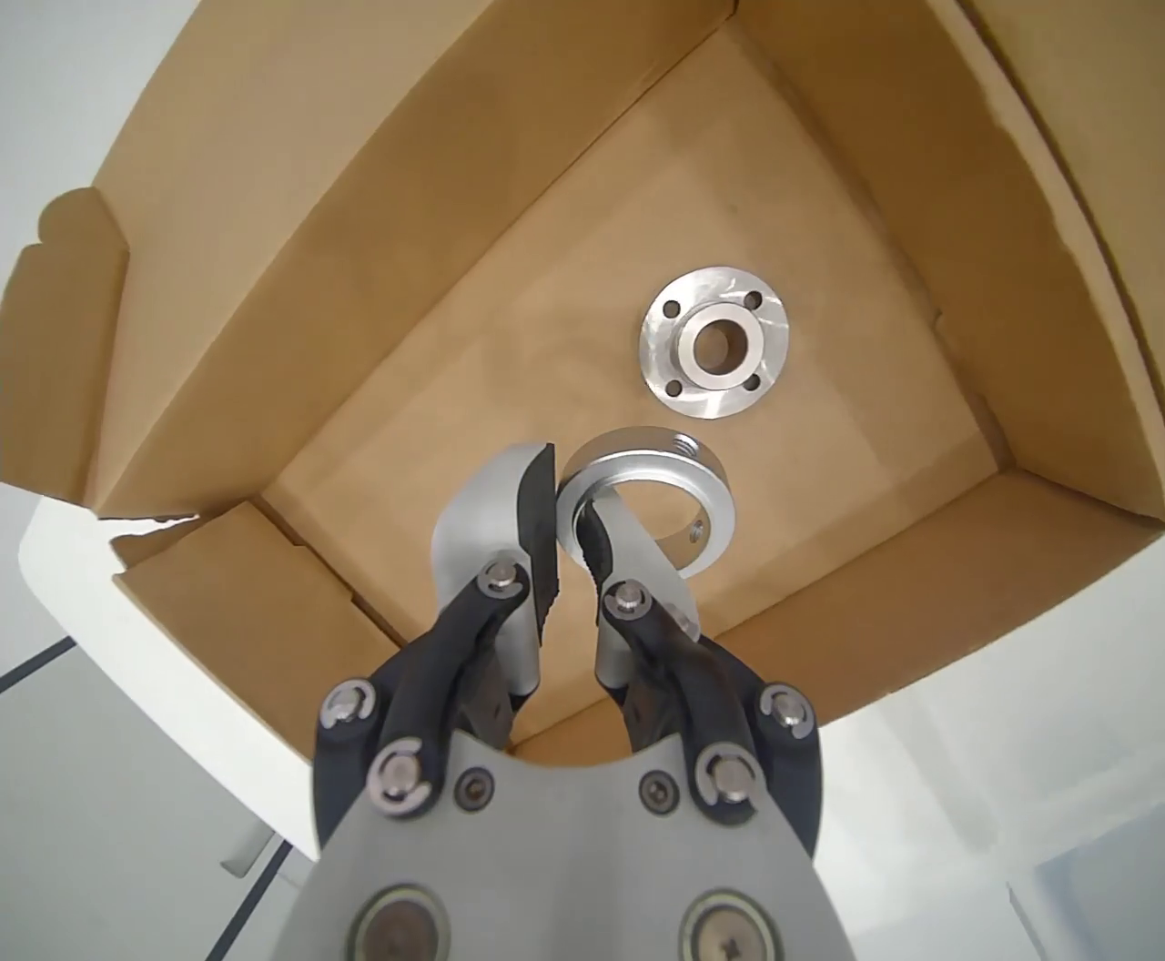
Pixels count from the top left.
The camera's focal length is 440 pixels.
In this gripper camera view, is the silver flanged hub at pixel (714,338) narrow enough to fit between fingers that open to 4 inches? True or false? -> True.
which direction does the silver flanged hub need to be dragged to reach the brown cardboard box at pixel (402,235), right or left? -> Left.
